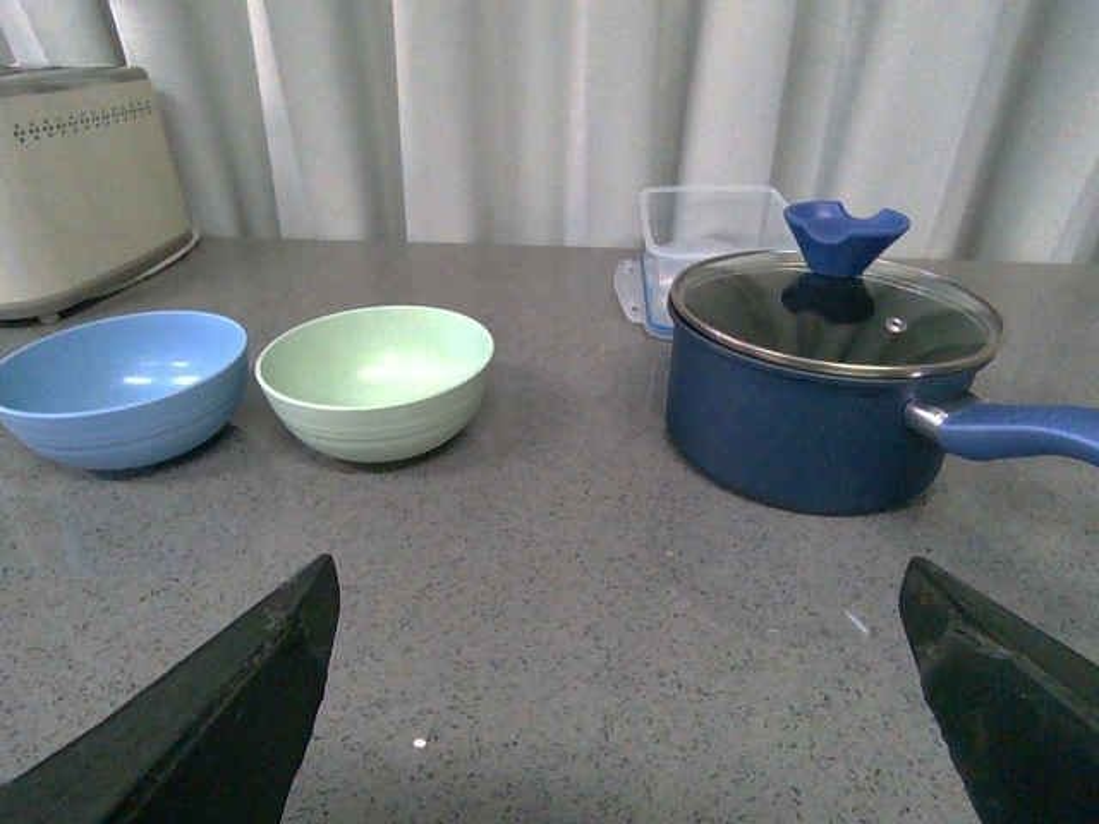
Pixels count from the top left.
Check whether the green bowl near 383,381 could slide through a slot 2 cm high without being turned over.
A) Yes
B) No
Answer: B) No
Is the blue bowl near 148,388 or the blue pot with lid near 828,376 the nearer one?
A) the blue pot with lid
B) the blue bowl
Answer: A) the blue pot with lid
